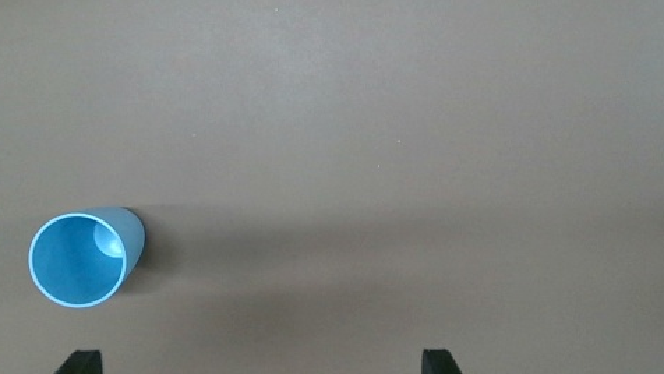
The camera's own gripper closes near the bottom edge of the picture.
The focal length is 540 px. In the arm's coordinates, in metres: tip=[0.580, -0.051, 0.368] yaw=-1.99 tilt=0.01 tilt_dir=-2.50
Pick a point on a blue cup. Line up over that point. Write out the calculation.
Blue cup: at (85, 251)
Where the gripper would land: (286, 184)
Gap right in the image ~ -0.191 m
Gap up in the image ~ -0.055 m
Image right, in the arm's axes = (cos(yaw), sin(yaw)) = (cos(-1.99), sin(-1.99)) = (-0.407, -0.913)
Image up, in the arm's axes = (-sin(yaw), cos(yaw)) = (0.913, -0.407)
Move = gap right * image right + gap up * image up = -0.191 * (-0.407, -0.913) + (-0.055) * (0.913, -0.407) = (0.028, 0.197) m
Goal = tip + move = (0.580, -0.051) + (0.028, 0.197) = (0.608, 0.146) m
Length of the move = sqrt(0.028**2 + 0.197**2) = 0.199 m
Lined up before the move (within 0.02 m)? 0.199 >= 0.02, so no
